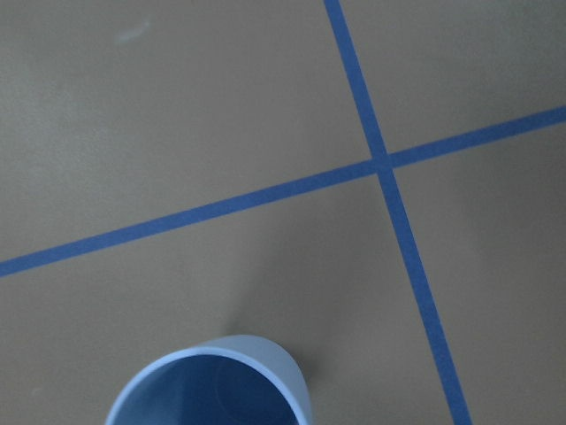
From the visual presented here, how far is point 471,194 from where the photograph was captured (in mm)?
251

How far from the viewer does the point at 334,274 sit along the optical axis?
0.253 meters

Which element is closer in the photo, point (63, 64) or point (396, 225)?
point (396, 225)

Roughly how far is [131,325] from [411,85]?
0.773 feet

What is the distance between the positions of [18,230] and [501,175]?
0.316 m

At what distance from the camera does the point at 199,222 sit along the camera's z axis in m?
0.266

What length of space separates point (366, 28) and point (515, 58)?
9.5 cm

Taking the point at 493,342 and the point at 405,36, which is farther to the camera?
the point at 405,36

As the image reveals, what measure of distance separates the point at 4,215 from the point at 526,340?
34.2 cm

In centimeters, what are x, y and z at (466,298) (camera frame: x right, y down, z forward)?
(10.8, 5.0, 24.4)

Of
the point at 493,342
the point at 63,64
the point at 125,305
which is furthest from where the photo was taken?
the point at 63,64

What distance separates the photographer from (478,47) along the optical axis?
262mm

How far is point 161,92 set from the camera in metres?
0.281

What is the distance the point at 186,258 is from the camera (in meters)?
0.264

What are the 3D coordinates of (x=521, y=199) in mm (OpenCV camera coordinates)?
(143, -9, 248)

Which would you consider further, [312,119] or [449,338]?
[312,119]

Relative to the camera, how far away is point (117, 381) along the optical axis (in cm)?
25.9

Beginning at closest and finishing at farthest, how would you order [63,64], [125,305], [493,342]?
[493,342] < [125,305] < [63,64]

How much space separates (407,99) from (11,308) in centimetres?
29.2

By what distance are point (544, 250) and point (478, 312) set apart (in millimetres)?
54

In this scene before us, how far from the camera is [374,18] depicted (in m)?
0.272

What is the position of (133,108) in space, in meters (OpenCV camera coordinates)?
(-0.102, -0.073, 0.281)

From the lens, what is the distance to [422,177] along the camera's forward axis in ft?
0.838
